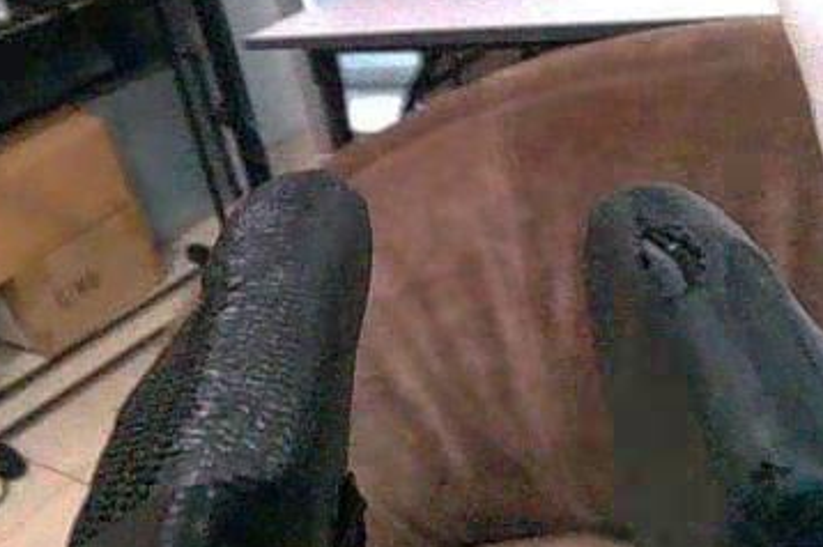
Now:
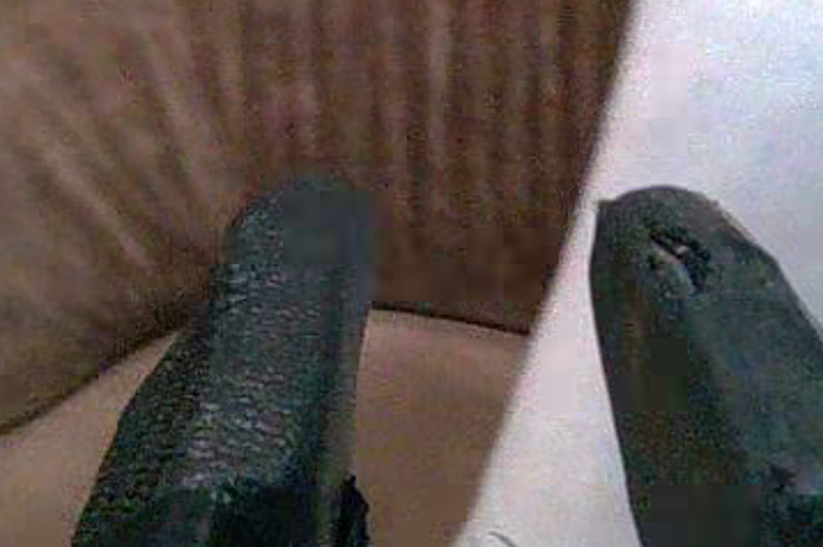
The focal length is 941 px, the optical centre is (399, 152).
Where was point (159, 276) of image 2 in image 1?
[478, 488]
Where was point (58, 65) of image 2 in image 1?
[406, 278]
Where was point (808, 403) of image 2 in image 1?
on the gripper
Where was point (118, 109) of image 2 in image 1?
[455, 322]
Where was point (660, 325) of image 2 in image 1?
on the gripper
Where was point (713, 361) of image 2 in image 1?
on the gripper
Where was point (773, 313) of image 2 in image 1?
on the gripper
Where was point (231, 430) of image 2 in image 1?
on the gripper
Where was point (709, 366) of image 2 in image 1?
on the gripper
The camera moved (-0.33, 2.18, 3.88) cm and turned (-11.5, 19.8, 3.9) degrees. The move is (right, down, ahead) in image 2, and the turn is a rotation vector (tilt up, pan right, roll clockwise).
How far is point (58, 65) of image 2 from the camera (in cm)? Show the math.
In image 1: (406, 278)
Lens distortion: small
With the camera's turn undone = (406, 278) rotated by (11.5, -19.8, -3.9) degrees = (71, 99)
Disparity in y = 99 - 65 = 34 px
Pixels from centre = 99 - 152 = -53 px
Depth = (focal length * move down - pixels from centre * move ahead) / disparity = (941 * 2.18 - (-53) * 3.88) / 34 = (2051.38 - (-205.64)) / 34 = 2257.02 / 34 = 66.4 cm
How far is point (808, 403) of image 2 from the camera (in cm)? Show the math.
In image 1: it moves with the camera, so can't triangulate
Estimated depth ≈ 6.4 cm
